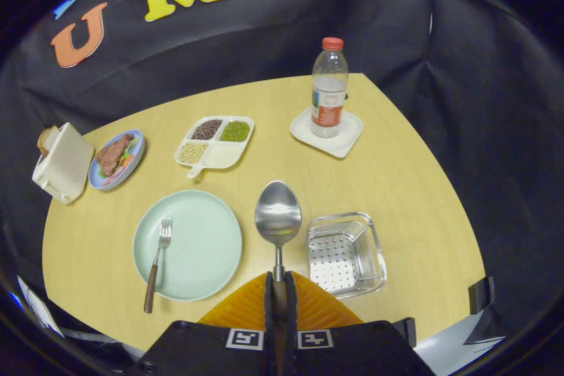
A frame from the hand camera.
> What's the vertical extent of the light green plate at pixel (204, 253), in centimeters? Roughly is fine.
It's 2 cm tall.
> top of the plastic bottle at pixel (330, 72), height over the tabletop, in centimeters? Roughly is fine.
It reaches 23 cm.
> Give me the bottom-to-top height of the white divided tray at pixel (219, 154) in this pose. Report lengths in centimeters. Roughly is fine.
It stands 2 cm high.
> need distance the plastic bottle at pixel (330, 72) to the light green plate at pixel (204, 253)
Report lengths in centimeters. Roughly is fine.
They're about 39 cm apart.
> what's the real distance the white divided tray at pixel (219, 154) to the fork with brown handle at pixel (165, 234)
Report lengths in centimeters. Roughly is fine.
21 cm or so.
